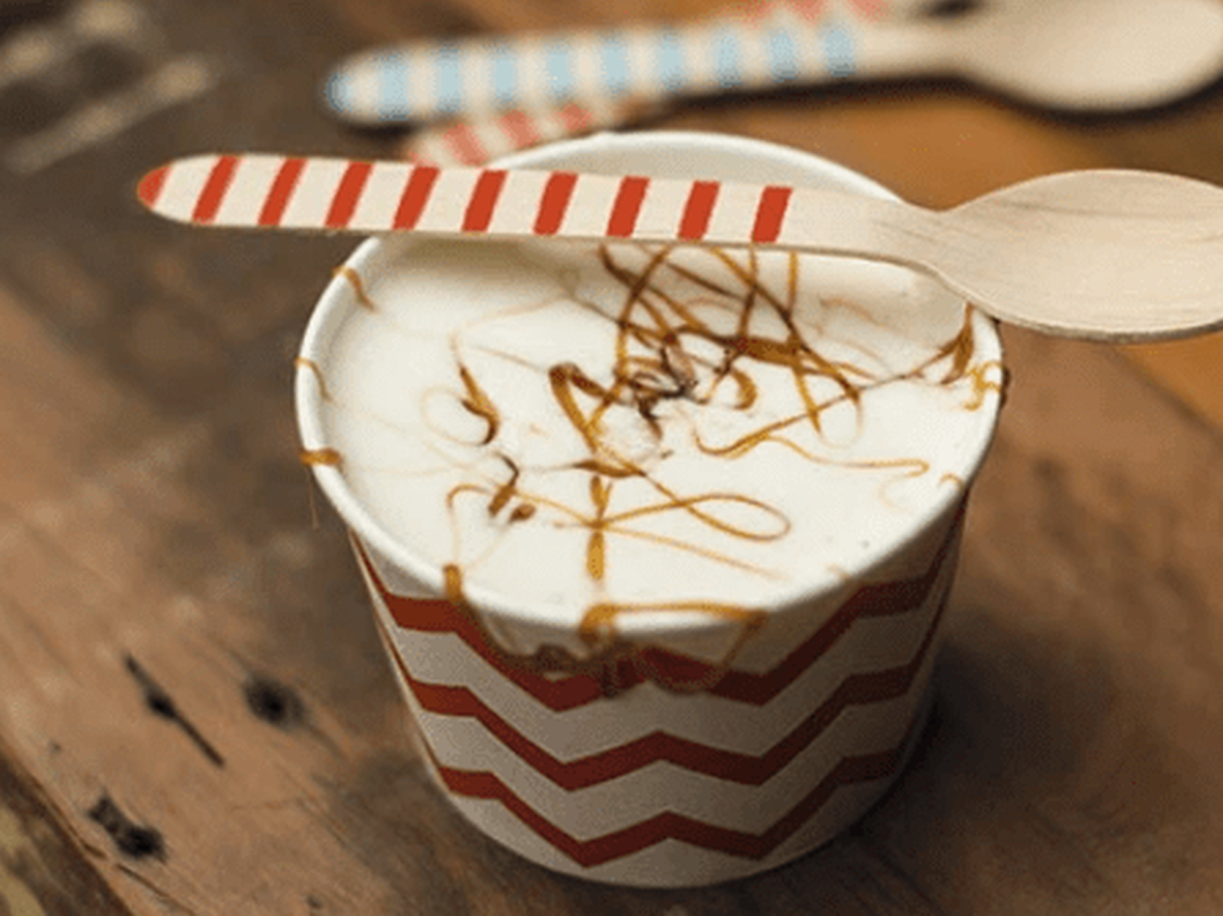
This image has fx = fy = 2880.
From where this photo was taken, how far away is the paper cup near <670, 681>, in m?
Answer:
0.364 meters
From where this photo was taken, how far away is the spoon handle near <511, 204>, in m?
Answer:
0.397 meters
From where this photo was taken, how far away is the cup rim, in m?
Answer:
0.354 meters
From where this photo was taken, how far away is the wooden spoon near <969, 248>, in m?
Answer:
0.393 meters
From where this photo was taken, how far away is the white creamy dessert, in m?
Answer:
0.389 meters
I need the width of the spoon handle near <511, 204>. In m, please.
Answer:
0.009 meters
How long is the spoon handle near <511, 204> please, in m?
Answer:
0.106 meters
